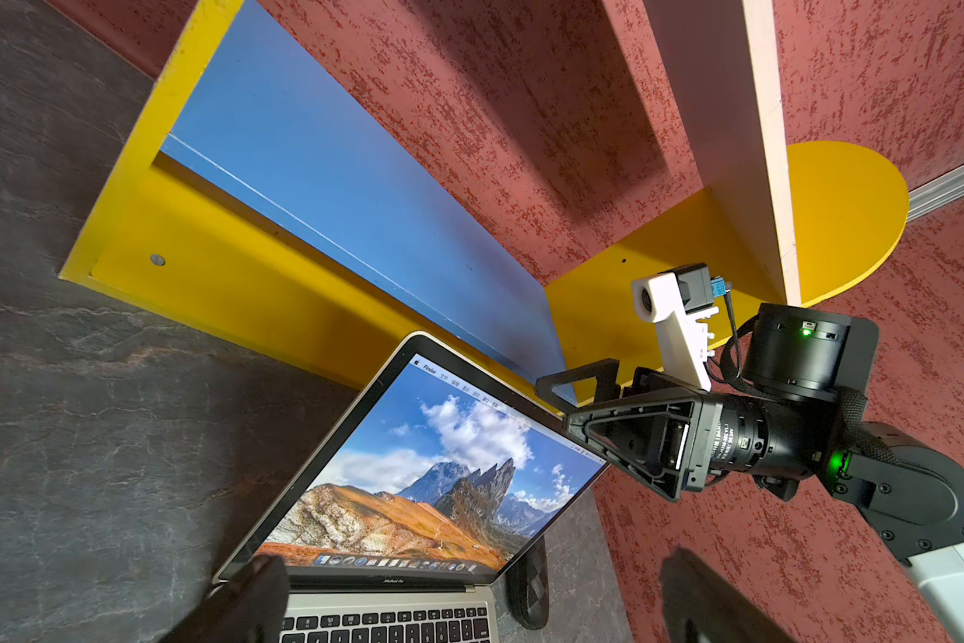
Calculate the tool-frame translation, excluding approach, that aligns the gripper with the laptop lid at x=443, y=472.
left: 22 millimetres / down: 124 millimetres
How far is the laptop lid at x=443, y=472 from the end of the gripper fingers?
approx. 205 millimetres
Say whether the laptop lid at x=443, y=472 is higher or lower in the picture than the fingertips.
higher
